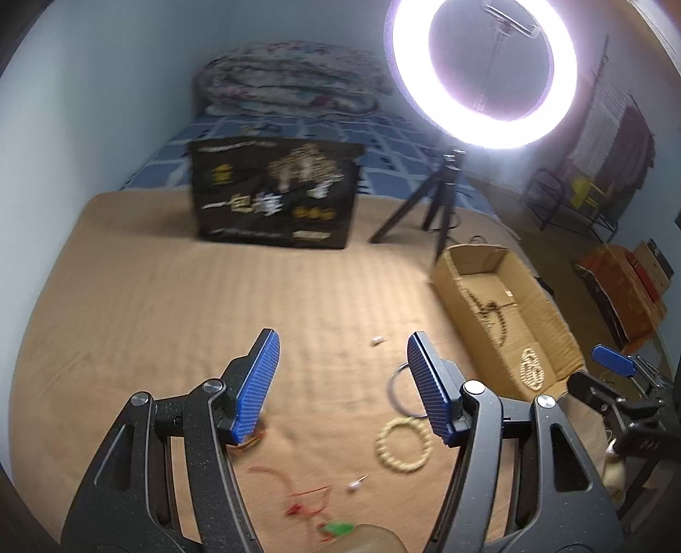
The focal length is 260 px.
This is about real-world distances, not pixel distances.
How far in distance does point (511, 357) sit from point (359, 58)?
1032 millimetres

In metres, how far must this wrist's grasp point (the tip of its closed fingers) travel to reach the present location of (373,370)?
0.172

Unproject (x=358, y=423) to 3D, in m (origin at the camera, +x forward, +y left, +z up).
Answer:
(0.232, -0.017, -0.157)

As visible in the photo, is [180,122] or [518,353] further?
[180,122]

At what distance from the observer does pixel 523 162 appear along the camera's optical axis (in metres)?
1.665

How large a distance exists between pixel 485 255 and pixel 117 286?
578 mm

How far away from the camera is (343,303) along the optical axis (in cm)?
33.6

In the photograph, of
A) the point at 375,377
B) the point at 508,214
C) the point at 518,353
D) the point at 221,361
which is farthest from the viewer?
the point at 508,214

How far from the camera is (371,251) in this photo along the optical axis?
0.418 metres

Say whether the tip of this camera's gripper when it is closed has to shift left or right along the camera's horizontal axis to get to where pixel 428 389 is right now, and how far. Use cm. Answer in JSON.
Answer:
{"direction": "right", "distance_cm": 3.0}

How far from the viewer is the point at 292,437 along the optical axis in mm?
211

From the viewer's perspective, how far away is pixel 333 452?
0.680 feet

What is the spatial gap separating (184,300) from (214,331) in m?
0.063

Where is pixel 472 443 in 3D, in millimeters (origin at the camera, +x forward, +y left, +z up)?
(49, -33, -44)

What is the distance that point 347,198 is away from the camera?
359 mm

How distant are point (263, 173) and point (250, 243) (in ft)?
0.354

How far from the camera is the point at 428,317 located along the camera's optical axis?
1.135 feet

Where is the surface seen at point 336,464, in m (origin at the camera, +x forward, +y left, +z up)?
(0.199, 0.004, -0.186)

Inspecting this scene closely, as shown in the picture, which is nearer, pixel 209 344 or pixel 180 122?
pixel 209 344

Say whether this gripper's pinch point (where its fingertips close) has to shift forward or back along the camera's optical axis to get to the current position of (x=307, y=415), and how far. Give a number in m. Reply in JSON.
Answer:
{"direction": "forward", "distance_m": 0.099}

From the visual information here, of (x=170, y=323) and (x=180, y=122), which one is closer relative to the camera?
(x=170, y=323)

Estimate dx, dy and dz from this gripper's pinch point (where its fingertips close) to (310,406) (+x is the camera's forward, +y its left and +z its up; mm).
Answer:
(106, 30, -104)

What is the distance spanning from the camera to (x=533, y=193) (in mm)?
1839

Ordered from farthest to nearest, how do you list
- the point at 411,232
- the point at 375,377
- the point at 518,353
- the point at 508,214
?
the point at 508,214
the point at 411,232
the point at 518,353
the point at 375,377

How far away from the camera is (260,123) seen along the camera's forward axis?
31.37 inches

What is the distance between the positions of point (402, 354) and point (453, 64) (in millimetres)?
360

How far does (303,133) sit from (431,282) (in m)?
0.654
